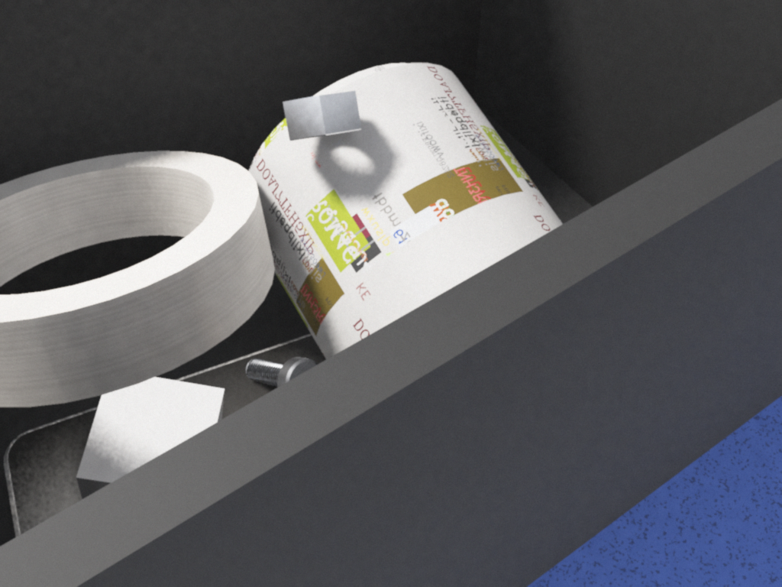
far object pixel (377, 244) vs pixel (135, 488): Pixel (377, 244)
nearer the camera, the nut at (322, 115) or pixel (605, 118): The nut at (322, 115)
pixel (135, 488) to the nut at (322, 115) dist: 13 centimeters
